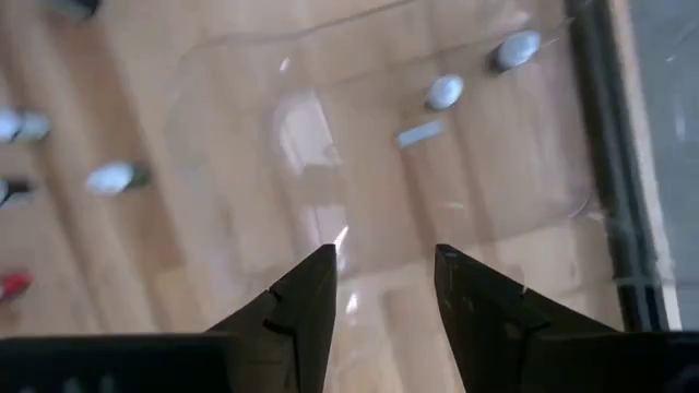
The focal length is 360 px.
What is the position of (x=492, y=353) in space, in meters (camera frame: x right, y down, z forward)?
(0.027, 0.031, 0.070)

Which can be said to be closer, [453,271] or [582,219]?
[453,271]

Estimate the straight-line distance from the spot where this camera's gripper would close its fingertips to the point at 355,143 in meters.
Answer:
0.163

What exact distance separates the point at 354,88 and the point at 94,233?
0.748 ft

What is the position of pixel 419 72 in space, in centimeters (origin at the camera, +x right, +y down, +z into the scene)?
(4.6, -8.9, 25.4)

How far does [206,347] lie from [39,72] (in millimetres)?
326

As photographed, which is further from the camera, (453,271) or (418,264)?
(418,264)

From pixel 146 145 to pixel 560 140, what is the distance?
30.7 centimetres

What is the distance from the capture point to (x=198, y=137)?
0.856ft

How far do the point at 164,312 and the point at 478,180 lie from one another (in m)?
0.266

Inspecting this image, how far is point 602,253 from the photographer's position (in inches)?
10.68

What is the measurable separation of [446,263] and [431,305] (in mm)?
200

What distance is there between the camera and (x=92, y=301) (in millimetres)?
278

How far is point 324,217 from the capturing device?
26.9 centimetres

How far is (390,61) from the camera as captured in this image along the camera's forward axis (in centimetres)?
25.3

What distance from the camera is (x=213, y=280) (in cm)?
27.6

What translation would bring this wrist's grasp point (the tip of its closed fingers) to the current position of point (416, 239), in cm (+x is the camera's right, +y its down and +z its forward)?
(3.6, 1.4, 16.1)

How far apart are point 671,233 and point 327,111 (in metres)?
0.270

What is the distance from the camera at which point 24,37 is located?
0.252 meters

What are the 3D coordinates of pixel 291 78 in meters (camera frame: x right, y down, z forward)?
(-0.047, -0.086, 0.255)

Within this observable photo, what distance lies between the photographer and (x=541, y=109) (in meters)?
0.256

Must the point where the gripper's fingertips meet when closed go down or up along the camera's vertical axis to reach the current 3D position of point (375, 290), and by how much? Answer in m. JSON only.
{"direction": "down", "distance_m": 0.055}

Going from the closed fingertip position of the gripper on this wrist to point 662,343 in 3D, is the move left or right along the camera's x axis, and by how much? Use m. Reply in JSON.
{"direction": "right", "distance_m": 0.021}

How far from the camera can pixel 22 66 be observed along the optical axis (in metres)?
0.255
